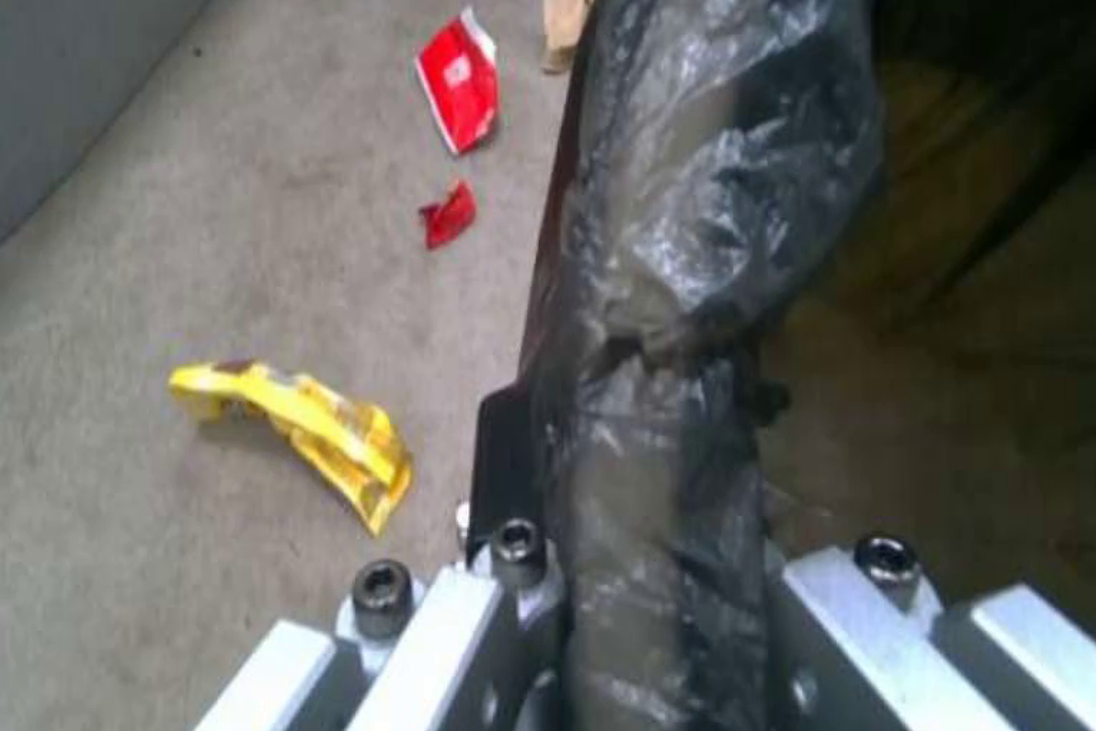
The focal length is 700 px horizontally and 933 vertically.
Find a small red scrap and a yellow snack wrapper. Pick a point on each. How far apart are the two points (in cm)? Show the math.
Small red scrap: at (449, 217), depth ≈ 74.7 cm
Yellow snack wrapper: at (348, 439), depth ≈ 53.0 cm
Gap in the image plane ≈ 16.6 cm
Depth gap = 74.7 − 53.0 = 21.7 cm
Straight-line distance = √(gap in the image plane² + depth gap²) = √(16.6² + 21.7²) = 27.3 cm
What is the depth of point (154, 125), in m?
0.751
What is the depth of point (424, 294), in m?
0.688
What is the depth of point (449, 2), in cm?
102.8
